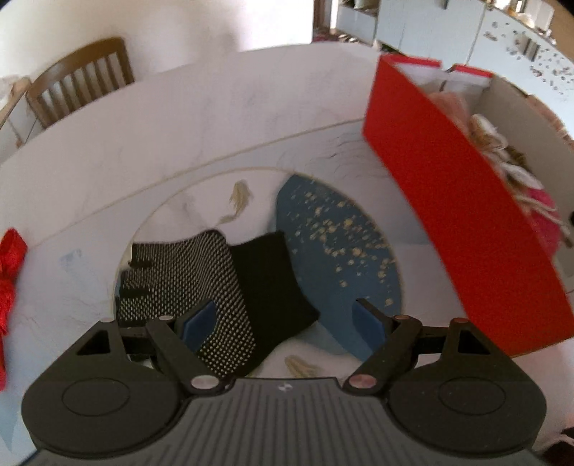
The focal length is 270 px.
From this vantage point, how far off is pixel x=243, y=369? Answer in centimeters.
~16.9 centimeters
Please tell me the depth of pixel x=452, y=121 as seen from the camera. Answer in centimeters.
~14.6 centimeters
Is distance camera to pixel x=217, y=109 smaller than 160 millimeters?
nope
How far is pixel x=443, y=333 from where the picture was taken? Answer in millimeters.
~83 millimeters
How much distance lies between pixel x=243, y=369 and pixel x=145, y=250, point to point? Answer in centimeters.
~12.7 centimeters
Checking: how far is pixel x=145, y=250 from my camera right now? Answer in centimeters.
~20.8 centimeters
